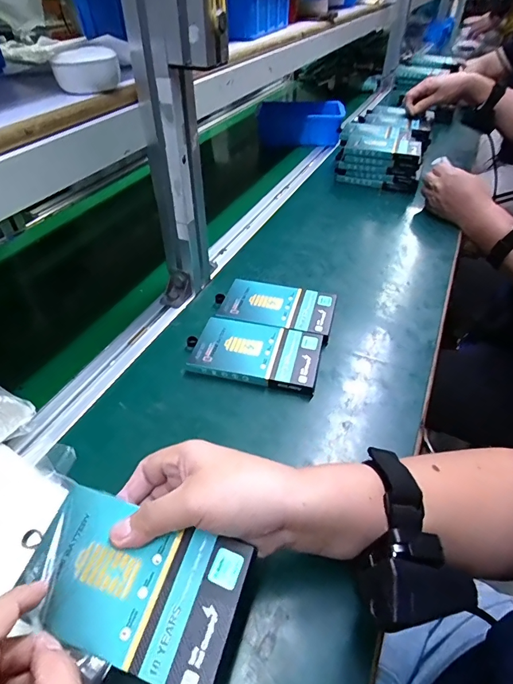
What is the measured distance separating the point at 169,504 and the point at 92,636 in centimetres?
7.9

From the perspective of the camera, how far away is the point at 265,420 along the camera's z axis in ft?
1.28

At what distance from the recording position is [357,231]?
670 millimetres

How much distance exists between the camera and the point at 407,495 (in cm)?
25.8

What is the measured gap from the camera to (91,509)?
0.27 meters

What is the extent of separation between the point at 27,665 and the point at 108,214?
32.79 inches

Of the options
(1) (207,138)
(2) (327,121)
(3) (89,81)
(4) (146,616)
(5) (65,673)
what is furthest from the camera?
(1) (207,138)

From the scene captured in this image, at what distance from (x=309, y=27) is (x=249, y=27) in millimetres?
182

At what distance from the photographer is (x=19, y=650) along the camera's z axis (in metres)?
0.21

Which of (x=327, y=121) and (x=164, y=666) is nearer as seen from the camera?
(x=164, y=666)

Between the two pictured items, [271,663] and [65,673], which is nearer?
[65,673]

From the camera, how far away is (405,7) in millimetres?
1114

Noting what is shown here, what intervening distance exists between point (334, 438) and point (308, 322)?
15.0 centimetres

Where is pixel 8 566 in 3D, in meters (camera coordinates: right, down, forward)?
(-0.170, 0.153, 0.275)

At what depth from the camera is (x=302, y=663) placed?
0.829 feet

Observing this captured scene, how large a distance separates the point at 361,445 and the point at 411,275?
295 millimetres

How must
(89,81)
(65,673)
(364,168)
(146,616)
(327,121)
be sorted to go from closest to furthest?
(65,673) < (146,616) < (89,81) < (364,168) < (327,121)

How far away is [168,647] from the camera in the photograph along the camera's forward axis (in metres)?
0.22

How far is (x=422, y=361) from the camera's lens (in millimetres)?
445

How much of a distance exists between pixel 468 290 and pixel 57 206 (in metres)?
0.85

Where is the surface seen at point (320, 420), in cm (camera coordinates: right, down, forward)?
(6.2, 7.6, 39.0)

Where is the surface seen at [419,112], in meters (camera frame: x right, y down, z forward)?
(0.337, -0.473, 0.829)

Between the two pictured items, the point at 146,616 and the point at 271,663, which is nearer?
the point at 146,616
